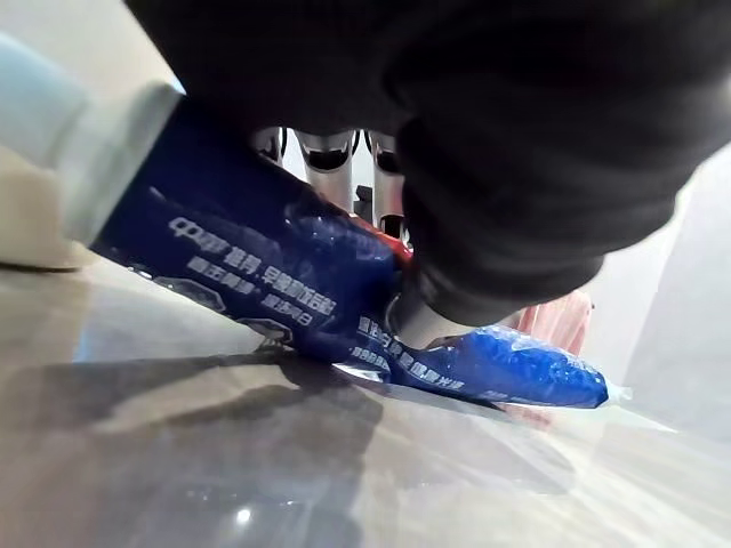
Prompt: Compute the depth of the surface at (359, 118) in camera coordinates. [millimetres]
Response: The surface at (359, 118) sits about 67 mm away.

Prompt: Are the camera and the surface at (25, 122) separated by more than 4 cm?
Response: Yes

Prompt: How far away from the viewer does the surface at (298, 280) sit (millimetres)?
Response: That's 100 mm.

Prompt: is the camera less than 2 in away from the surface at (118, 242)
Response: No

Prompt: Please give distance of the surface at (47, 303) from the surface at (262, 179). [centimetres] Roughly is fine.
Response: About 10 cm.

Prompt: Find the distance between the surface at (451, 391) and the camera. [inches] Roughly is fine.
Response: 6 in.

